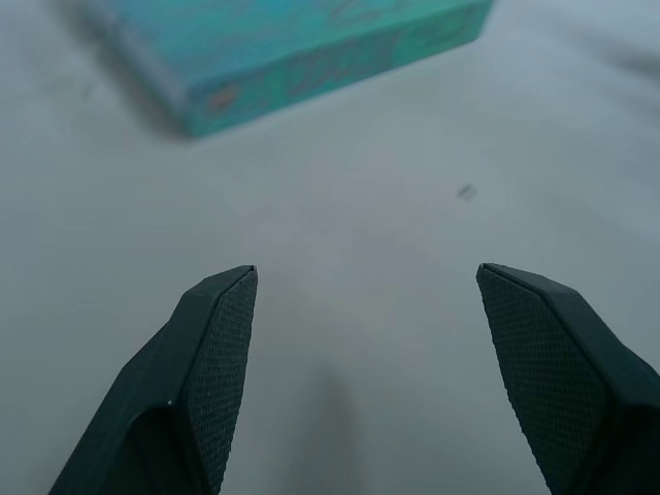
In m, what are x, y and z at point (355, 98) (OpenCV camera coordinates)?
(0.014, -0.083, 0.223)

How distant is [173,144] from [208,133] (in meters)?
0.017

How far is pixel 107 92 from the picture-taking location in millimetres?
208

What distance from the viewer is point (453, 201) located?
179 millimetres

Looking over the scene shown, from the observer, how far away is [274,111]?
21.0 centimetres

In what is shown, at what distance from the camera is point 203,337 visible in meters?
0.067

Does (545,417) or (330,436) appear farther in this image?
(330,436)

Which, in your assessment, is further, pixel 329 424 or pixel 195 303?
pixel 329 424

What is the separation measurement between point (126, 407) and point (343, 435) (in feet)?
0.234

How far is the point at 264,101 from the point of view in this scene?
20.4cm

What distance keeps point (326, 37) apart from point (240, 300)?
172 millimetres

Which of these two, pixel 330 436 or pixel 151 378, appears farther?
pixel 330 436

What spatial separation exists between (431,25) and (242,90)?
0.126 meters

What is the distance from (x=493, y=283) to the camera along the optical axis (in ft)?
0.310

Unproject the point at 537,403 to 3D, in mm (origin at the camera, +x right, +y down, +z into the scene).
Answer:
(38, 29, 74)

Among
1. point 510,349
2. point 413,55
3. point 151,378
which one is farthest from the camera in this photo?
point 413,55

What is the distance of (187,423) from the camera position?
59 mm

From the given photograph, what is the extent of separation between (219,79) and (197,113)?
0.062ft

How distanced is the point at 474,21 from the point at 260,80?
159 mm

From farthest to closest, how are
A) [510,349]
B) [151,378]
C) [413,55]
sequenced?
[413,55] → [510,349] → [151,378]

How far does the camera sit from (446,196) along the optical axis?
18.0cm

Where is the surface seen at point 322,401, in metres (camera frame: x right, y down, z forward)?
(-0.002, 0.045, 0.119)

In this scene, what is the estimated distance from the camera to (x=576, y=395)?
0.064 metres
